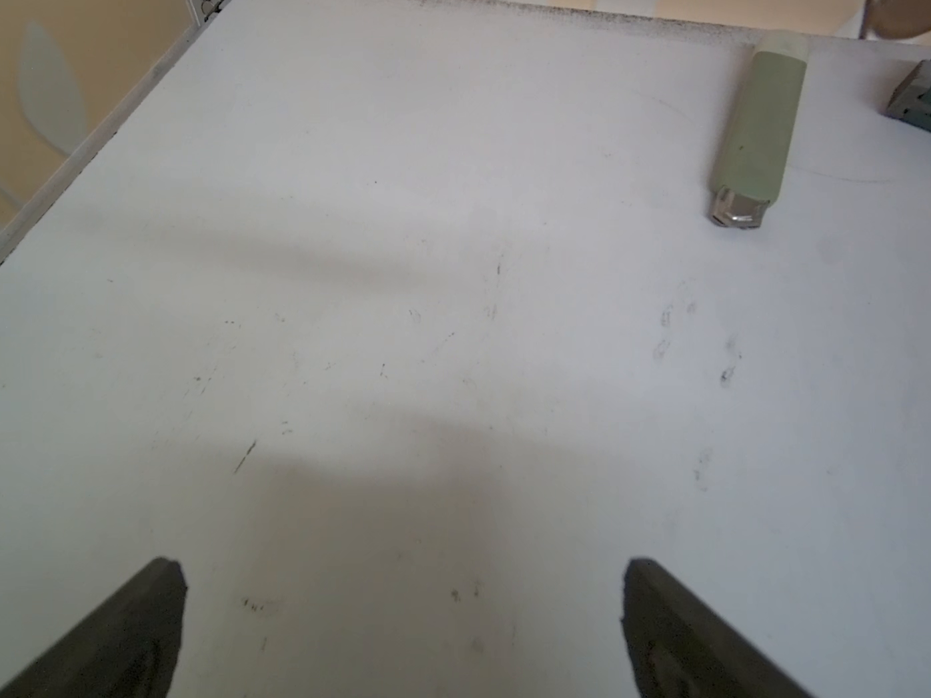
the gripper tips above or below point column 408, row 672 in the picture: above
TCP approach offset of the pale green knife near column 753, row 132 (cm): 19
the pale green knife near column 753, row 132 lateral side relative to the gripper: right
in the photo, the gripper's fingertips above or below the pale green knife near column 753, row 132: below
